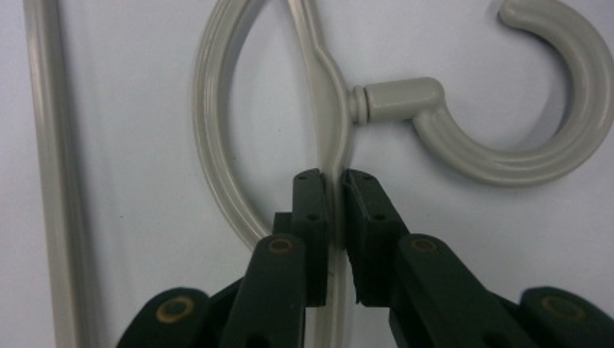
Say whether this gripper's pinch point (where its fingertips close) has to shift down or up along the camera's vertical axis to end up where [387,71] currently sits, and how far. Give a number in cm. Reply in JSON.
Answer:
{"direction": "up", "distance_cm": 4.1}

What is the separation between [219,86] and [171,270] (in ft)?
0.19

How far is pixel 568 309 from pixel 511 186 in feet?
0.15

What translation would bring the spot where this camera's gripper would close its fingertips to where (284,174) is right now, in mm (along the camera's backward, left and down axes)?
(19, 17, -6)

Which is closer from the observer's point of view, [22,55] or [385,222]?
[385,222]

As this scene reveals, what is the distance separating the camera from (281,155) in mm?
93

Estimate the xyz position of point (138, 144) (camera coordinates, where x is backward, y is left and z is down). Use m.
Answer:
(-0.110, 0.059, -0.010)

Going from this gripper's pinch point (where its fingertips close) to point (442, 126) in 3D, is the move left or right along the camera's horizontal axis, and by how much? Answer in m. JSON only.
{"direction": "right", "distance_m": 0.027}

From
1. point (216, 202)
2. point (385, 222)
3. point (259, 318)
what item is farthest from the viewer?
point (216, 202)

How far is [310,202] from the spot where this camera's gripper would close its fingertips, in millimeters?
36

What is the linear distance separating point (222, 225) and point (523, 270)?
10.2 cm

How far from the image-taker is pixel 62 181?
109 millimetres

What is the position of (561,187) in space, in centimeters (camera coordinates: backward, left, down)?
(-10.5, -8.6, 0.5)

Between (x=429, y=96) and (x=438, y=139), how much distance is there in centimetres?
1.2

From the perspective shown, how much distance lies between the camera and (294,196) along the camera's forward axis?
81mm

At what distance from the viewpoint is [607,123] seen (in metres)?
0.09

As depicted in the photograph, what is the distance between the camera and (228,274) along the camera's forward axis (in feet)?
0.31

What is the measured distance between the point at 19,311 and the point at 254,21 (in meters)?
0.13

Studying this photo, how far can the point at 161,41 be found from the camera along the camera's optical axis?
110 mm

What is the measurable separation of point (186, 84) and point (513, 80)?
112 mm

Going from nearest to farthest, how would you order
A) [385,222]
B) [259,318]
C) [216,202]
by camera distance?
1. [259,318]
2. [385,222]
3. [216,202]

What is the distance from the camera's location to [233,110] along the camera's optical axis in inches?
3.68

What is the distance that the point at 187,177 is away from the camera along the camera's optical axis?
0.349 ft

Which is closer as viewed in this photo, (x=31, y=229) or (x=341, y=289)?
(x=341, y=289)

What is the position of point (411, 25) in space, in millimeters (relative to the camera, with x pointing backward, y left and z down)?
(-106, -36, -50)

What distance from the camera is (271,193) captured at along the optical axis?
0.09 m

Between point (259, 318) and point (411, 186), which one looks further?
point (411, 186)
